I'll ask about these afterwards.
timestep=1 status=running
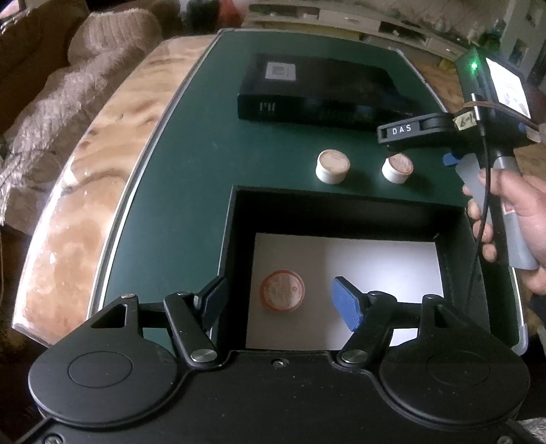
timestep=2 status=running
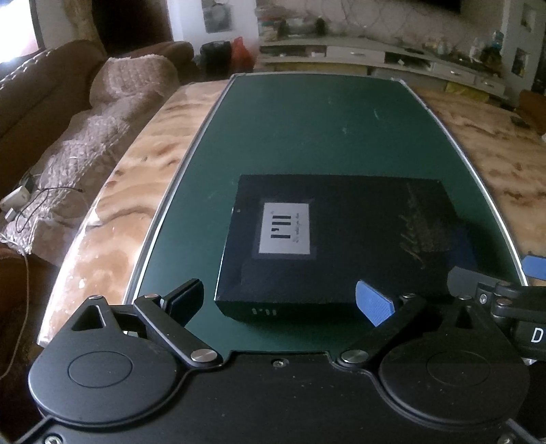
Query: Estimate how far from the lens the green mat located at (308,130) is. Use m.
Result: 0.464 meters
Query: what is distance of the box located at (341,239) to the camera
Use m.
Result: 0.236 meters
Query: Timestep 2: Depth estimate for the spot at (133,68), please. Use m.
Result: 0.955 meters
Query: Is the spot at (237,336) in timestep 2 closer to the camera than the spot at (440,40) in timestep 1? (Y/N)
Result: Y
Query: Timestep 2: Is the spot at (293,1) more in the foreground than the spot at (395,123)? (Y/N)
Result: N
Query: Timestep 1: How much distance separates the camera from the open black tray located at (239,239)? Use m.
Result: 0.233 meters
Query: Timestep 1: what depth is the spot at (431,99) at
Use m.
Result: 0.450 meters
